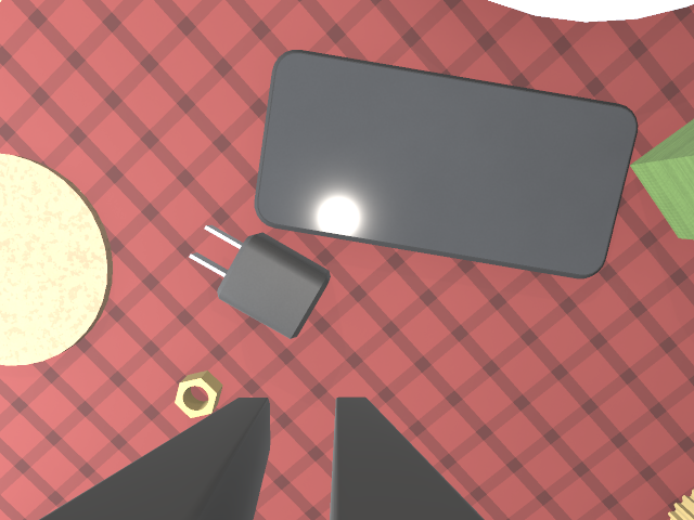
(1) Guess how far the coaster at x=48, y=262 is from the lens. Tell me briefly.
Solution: Around 0.172 m.
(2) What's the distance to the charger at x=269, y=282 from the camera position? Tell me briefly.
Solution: Estimated at 0.152 m.
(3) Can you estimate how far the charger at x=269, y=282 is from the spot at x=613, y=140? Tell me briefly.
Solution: Approximately 0.141 m.
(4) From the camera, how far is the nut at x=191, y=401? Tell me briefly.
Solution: The depth is 0.179 m.
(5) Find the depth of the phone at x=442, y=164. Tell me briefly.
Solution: The phone at x=442, y=164 sits about 0.160 m away.
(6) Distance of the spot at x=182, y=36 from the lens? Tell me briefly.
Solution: It's 0.164 m away.
